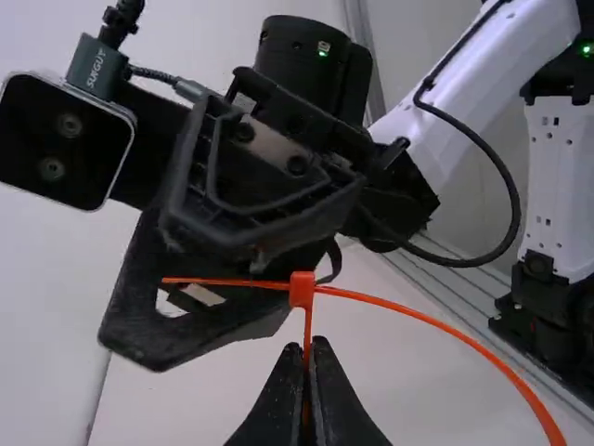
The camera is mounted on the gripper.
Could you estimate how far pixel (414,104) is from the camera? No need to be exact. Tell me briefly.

Its depth is about 27cm.

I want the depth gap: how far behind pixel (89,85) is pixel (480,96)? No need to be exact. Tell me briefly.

About 13cm.

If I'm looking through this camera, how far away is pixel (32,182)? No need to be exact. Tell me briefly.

About 14cm.

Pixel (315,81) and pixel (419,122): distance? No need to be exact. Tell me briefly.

~9cm

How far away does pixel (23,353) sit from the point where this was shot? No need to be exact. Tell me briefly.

60cm, roughly.

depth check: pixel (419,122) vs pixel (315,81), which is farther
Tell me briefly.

Pixel (419,122), it's more distant.

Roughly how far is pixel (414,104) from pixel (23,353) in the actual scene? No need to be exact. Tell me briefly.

About 71cm, straight-line.

